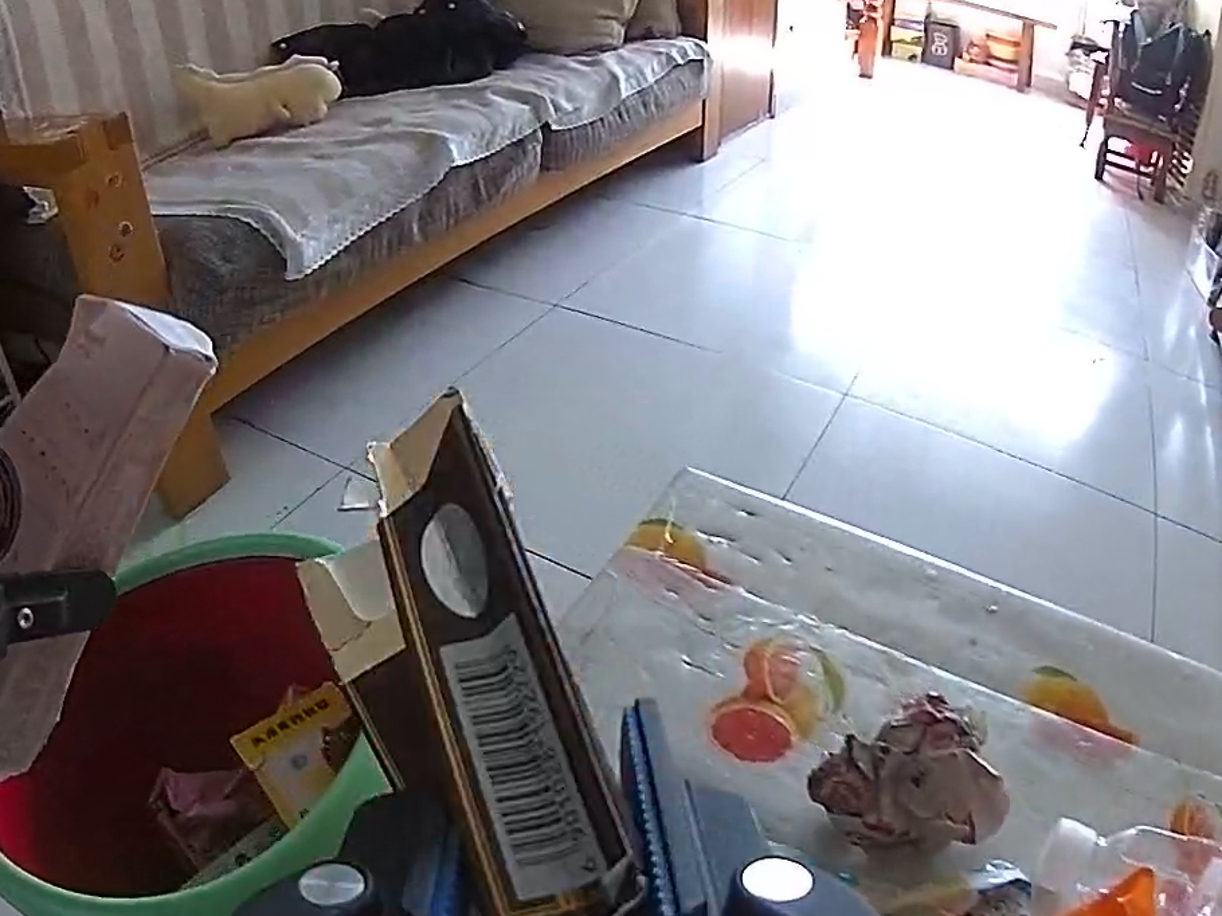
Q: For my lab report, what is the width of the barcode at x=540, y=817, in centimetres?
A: 1.0 cm
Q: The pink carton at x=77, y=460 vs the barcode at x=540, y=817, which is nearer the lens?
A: The barcode
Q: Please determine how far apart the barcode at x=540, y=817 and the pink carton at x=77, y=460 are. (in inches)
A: 7.3 in
